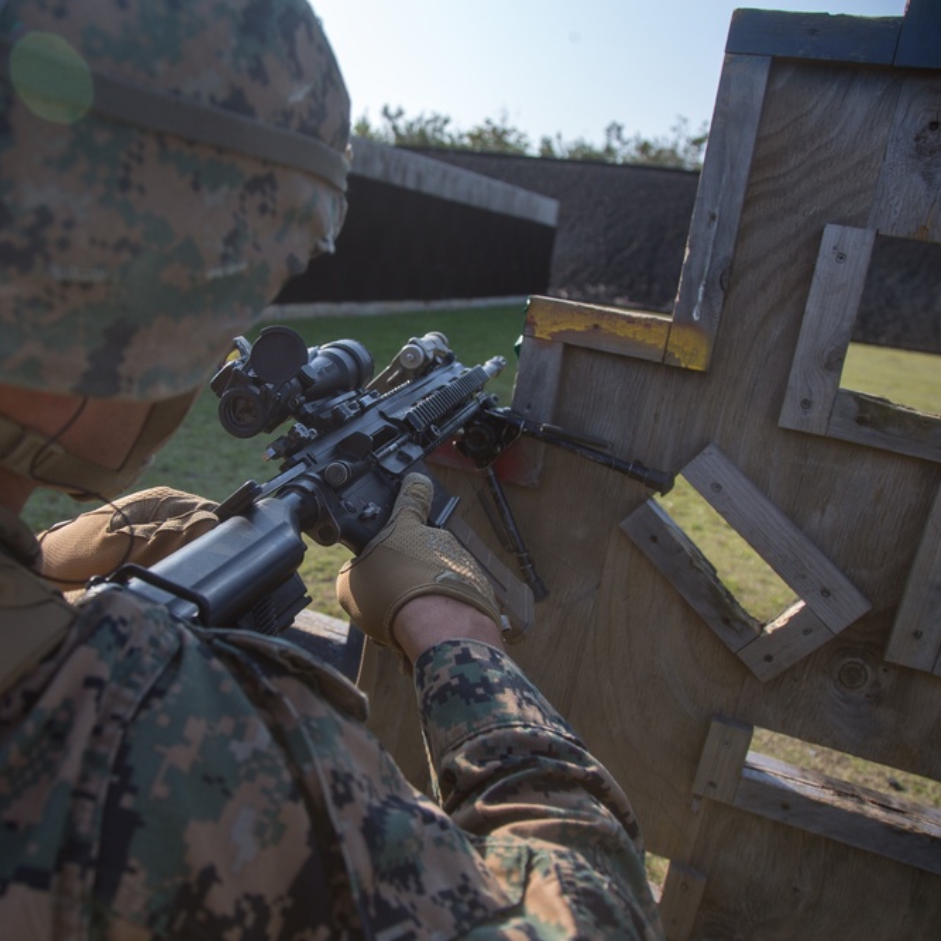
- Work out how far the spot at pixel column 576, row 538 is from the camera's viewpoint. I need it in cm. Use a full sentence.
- The spot at pixel column 576, row 538 is at a depth of 83.2 centimeters.
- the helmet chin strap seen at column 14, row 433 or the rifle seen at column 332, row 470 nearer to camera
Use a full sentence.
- Of the two, the helmet chin strap seen at column 14, row 433 and the rifle seen at column 332, row 470, the one nearest the camera is the helmet chin strap.
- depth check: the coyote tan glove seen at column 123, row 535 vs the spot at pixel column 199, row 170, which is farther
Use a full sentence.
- Of the pair the coyote tan glove seen at column 123, row 535 and the spot at pixel column 199, row 170, the one farther out is the coyote tan glove seen at column 123, row 535.
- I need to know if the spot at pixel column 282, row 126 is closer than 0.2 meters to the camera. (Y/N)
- N
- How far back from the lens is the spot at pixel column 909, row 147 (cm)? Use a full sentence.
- Seen from the camera, the spot at pixel column 909, row 147 lies at a depth of 67.0 centimeters.
